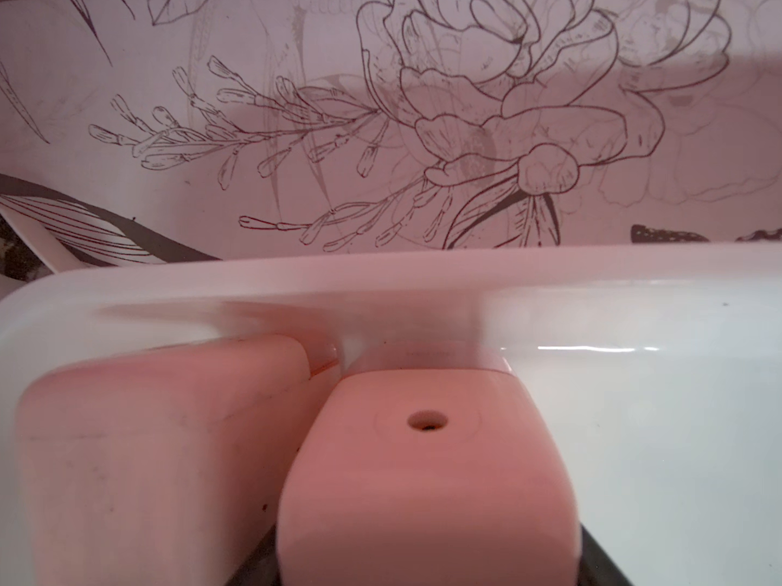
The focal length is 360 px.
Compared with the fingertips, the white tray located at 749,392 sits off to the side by 11 cm right.
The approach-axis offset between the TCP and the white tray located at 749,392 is 4 cm.
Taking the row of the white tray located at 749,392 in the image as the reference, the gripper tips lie below it.
